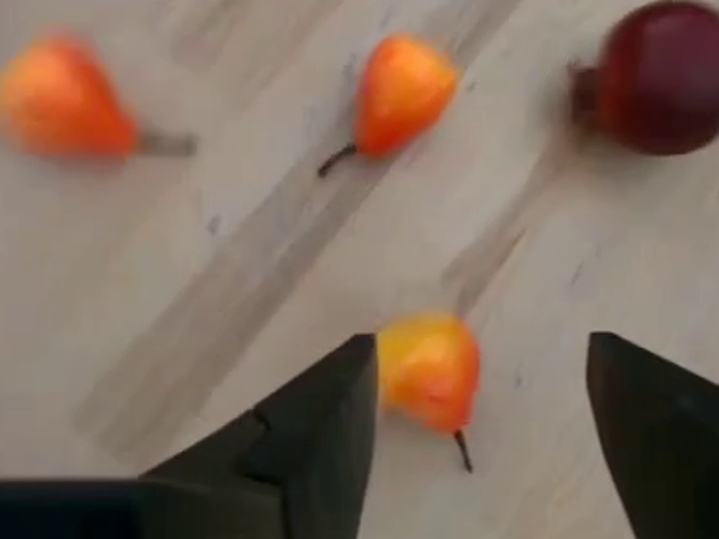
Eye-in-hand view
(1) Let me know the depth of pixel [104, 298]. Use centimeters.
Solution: 18.0
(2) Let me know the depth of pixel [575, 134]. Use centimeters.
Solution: 20.0
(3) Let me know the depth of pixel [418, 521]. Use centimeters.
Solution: 17.7
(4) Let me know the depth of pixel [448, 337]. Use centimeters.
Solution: 16.2
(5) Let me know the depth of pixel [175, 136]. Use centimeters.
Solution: 18.8
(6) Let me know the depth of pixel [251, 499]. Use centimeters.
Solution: 5.2
